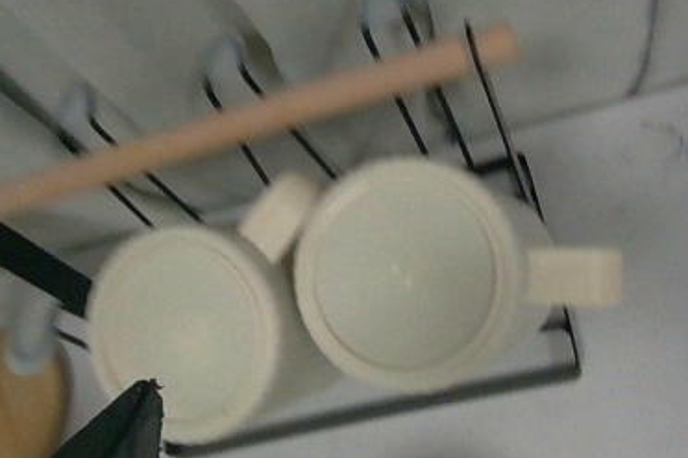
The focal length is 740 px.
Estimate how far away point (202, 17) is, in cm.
29.9
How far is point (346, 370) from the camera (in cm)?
23.3
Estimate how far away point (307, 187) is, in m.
0.247
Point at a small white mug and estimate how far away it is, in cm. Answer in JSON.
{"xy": [430, 274], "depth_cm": 22.3}
